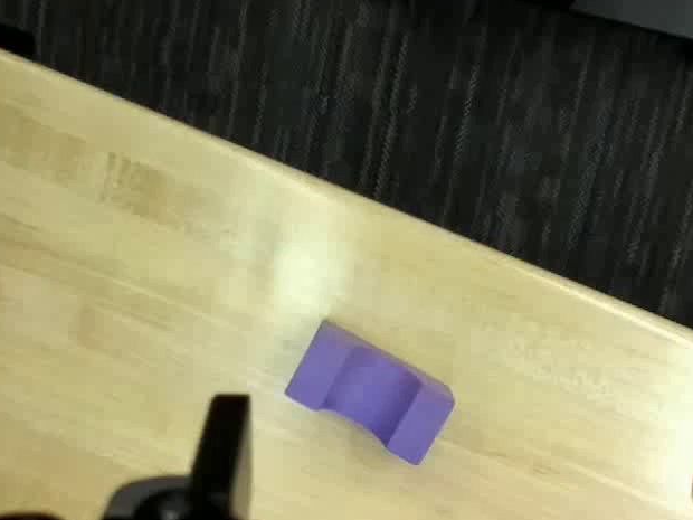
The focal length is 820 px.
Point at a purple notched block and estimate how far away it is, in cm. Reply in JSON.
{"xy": [354, 380], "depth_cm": 41.0}
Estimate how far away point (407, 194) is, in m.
1.35
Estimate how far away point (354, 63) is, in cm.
131.1
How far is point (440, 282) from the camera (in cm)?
42.4
